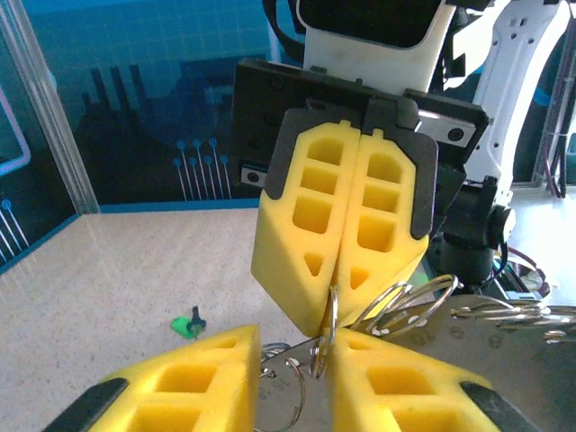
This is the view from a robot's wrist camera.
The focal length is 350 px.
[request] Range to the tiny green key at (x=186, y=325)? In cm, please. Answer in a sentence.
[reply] The depth is 44.6 centimetres.
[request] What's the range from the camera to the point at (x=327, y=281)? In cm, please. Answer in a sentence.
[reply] It's roughly 9.3 centimetres from the lens.
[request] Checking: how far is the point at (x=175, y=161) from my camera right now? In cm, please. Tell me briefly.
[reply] Estimated at 78.7 centimetres.
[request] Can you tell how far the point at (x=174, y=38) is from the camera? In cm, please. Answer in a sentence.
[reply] The depth is 66.8 centimetres.
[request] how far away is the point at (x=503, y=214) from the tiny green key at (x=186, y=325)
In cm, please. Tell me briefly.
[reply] Best guess: 39.8 centimetres.
